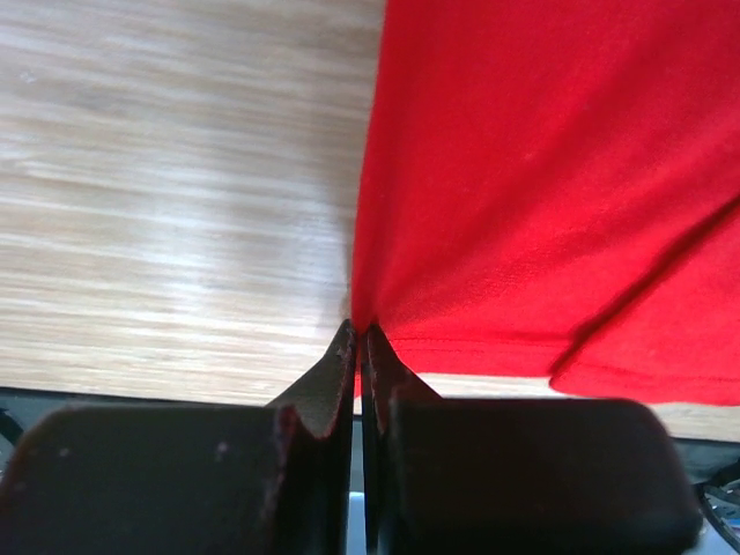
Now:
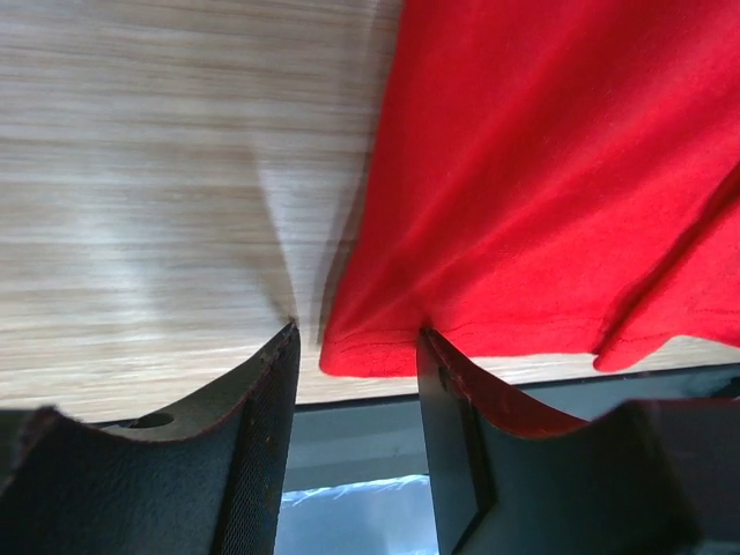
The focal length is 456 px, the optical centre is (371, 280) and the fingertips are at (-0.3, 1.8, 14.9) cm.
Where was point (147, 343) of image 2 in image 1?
[185, 340]
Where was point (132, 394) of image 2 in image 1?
[168, 379]
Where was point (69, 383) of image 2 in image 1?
[121, 362]
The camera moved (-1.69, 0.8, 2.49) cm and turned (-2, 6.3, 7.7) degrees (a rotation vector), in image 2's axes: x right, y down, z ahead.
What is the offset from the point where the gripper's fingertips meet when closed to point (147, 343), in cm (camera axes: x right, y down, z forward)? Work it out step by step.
In image 1: (185, 340)
Lens distortion: small, but the parallax is too slight for a reliable depth
Depth ≈ 14.1 cm
Right of the camera = (x - centre x) · depth / focal length = (147 - 371) · 14.1 / 456 = -6.9 cm
Down from the camera = (y - centre y) · depth / focal length = (343 - 280) · 14.1 / 456 = 1.9 cm
From the fingertips = (right, down, depth) - fingertips = (-6.9, 1.9, 14.1) - (-0.3, 1.8, 14.9) = (-6.6, 0.1, -0.8) cm
Between the fingers? no
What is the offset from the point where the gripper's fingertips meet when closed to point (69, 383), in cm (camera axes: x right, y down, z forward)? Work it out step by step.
In image 1: (121, 362)
Lens distortion: small
Without the rotation = (121, 362) rotated by (2, -6.3, -7.7) degrees = (67, 389)
Shift in y = 389 - 383 = 6 px, too small to triangulate
Depth ≈ 15.0 cm
Right of the camera ≈ -10.1 cm
Down from the camera ≈ 3.4 cm
From the fingertips = (right, down, depth) - fingertips = (-10.1, 3.4, 15.0) - (-0.3, 1.8, 14.9) = (-9.8, 1.6, 0.1) cm
Between the fingers? no
